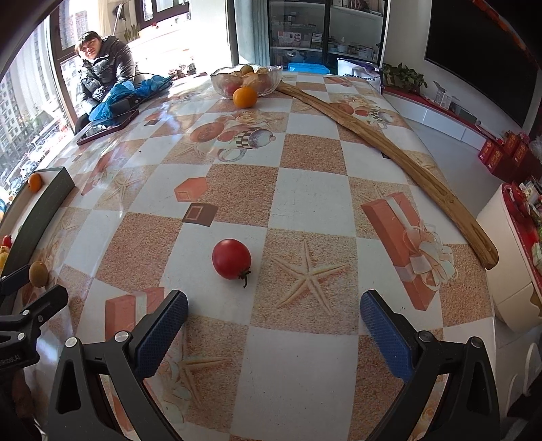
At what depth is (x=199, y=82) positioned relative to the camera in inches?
15.68

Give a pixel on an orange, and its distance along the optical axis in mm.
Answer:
(245, 97), 248 mm

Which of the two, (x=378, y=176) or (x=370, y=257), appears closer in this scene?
(x=370, y=257)

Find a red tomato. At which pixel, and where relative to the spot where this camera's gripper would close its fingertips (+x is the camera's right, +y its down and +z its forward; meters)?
(231, 259), offset (-0.024, -0.022, -0.019)

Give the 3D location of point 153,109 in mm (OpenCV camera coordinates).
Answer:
(-233, -238, 307)

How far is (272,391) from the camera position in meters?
0.084

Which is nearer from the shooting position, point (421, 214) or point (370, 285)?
point (370, 285)

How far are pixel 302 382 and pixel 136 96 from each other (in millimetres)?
558

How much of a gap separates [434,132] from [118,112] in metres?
2.268

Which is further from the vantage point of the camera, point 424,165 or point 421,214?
point 424,165

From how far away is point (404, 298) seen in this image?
10.9 cm

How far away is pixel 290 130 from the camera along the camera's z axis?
22.1 centimetres

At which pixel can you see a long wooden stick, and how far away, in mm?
(390, 149), 183 mm

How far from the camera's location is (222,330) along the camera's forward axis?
4.06 inches

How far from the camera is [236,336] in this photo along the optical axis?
10.2cm

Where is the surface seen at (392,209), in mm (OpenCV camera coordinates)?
(97, -18, 150)

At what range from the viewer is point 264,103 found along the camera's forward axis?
27.5 cm

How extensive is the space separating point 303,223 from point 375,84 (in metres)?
1.613

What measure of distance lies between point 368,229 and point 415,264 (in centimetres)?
4.4

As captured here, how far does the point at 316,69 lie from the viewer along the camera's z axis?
3.321 feet
